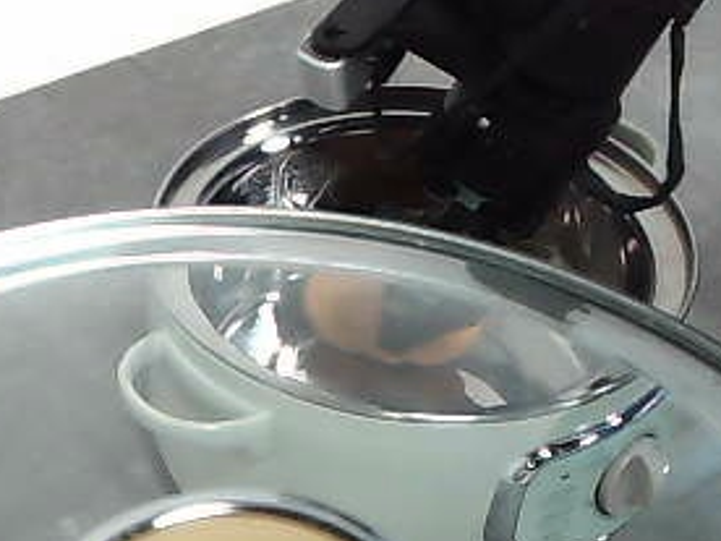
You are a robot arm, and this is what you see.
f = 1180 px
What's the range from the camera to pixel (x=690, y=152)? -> I'd estimate 0.843m.
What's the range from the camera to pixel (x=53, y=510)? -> I'd estimate 0.173m.
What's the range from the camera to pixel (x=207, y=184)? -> I'd estimate 0.542m.
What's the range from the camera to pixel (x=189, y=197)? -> I'd estimate 0.534m.
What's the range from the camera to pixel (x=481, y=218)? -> I'd estimate 0.500m.
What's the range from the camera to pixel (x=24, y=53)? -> I'd estimate 0.864m.
